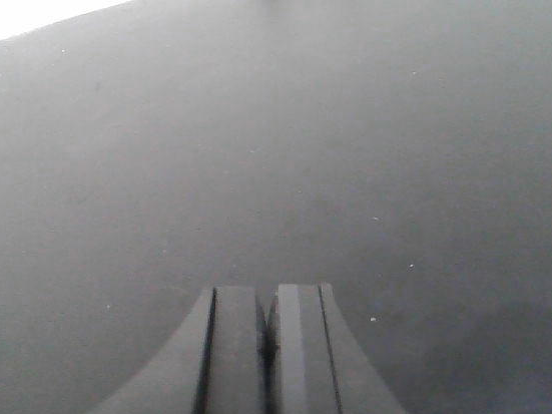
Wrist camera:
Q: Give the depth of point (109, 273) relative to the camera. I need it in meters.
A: ~0.32 meters
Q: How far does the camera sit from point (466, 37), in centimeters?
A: ~45 centimeters
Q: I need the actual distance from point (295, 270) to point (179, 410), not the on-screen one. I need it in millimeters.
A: ~219 millimeters
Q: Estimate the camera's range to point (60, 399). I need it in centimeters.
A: ~26 centimeters
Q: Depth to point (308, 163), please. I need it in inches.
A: ~14 inches
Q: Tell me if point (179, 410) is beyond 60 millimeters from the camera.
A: Yes
